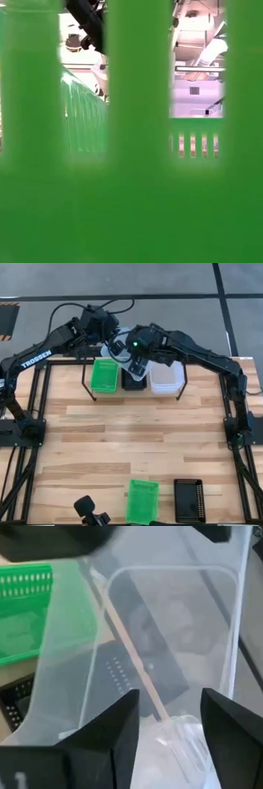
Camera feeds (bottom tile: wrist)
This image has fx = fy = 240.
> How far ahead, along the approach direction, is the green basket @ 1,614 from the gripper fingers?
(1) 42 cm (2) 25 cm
(2) 25 cm
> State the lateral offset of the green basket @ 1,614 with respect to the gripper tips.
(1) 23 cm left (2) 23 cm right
(1) 23 cm left
